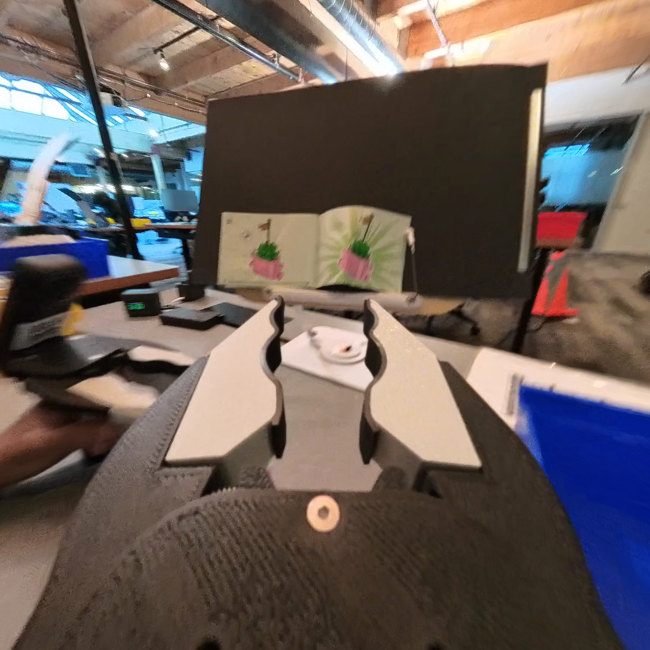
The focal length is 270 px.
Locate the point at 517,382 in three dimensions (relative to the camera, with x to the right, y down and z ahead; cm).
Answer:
(29.4, 8.8, 41.7)

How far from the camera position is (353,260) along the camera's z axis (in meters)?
0.344

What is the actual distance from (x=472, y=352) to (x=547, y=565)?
1.695 ft

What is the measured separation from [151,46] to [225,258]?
653.1 centimetres

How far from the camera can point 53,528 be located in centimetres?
23.1

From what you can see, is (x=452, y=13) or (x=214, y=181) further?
(x=452, y=13)

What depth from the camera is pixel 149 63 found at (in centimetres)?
488.1

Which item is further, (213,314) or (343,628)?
(213,314)

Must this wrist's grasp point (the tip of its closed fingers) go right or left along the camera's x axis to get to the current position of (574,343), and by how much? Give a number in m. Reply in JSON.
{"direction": "right", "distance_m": 1.822}

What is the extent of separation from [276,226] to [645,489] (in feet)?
1.483

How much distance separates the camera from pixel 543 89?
0.327m

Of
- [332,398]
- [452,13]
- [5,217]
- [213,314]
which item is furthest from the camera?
[452,13]

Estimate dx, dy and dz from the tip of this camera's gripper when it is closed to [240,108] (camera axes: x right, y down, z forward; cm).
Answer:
(-12.8, -31.1, 25.7)

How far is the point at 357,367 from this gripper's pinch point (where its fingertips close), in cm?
31.9

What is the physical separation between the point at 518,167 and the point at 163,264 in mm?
1060

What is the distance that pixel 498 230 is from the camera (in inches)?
13.15

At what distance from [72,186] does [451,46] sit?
629.3cm

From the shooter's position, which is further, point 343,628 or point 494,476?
point 494,476

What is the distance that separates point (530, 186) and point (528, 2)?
5.606m

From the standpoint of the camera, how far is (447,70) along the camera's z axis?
34.4cm

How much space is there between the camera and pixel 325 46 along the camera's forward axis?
11.052ft

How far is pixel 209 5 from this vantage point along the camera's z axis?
83.12 inches

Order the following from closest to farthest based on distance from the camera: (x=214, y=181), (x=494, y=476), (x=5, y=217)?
(x=494, y=476) → (x=214, y=181) → (x=5, y=217)

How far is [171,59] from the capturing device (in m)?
4.835

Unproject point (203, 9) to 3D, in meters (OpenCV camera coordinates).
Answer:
(-1.556, -4.038, 3.496)

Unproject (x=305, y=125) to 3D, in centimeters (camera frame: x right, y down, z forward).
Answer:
(-2.8, -28.2, 38.5)

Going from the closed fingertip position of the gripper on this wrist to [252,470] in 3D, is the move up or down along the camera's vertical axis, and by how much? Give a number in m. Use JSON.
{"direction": "down", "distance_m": 0.046}
